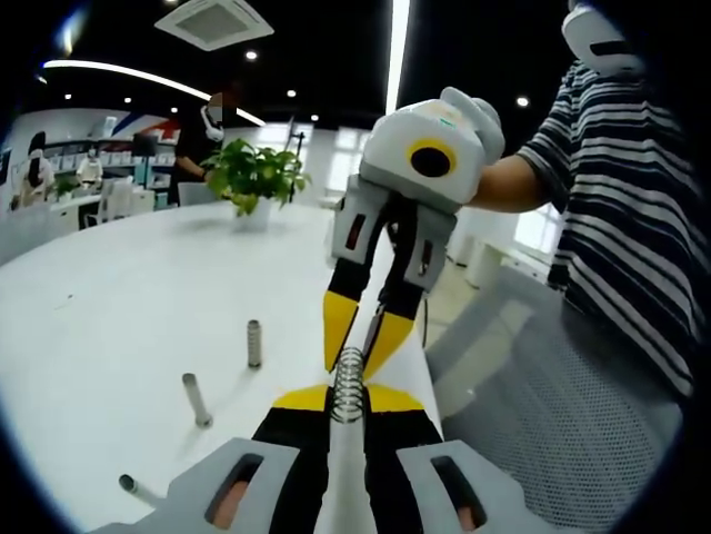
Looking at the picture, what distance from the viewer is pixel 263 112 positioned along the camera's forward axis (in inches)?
150.76

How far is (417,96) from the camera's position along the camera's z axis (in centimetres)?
284.5

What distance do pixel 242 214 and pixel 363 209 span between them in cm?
70.2

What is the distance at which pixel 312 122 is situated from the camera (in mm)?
4032

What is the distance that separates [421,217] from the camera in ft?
0.51

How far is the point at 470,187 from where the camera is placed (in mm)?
125

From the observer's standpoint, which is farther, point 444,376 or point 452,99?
point 444,376

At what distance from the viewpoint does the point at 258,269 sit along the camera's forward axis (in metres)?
0.47

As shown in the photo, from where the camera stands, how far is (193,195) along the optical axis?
3.660ft

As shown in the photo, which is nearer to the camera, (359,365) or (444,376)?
(359,365)

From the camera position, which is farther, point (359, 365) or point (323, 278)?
point (323, 278)

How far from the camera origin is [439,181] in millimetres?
128

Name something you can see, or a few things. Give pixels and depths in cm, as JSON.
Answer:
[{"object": "spring", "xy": [349, 384], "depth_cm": 11.5}]

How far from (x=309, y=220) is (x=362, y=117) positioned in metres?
3.81

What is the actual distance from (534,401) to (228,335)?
360 millimetres

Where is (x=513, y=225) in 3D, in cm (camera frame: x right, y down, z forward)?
(280.0, -88.3, 332.5)

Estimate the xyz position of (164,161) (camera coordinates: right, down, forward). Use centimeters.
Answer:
(-374.4, -228.1, 316.1)

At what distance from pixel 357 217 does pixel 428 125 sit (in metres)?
0.07
